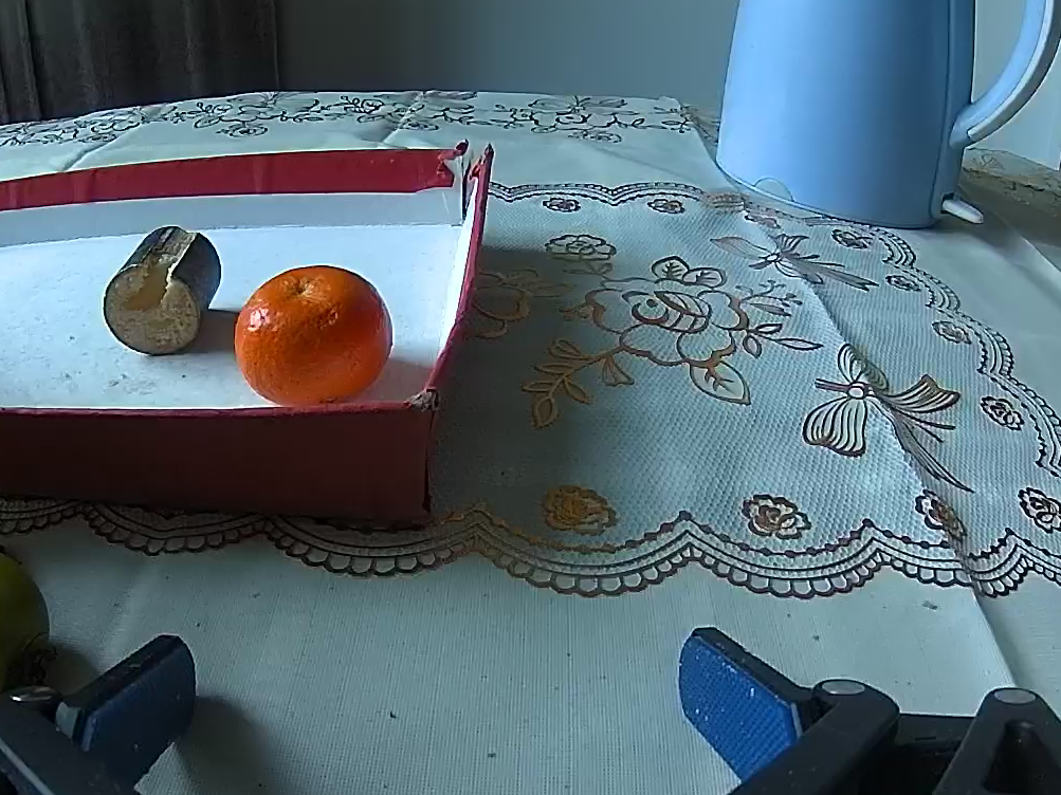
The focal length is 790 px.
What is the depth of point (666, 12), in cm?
92.2
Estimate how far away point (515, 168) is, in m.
0.42
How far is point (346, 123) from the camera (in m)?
0.50
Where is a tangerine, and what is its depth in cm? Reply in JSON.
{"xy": [313, 336], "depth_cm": 20.9}
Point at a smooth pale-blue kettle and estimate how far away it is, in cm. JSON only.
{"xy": [854, 112], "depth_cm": 34.9}
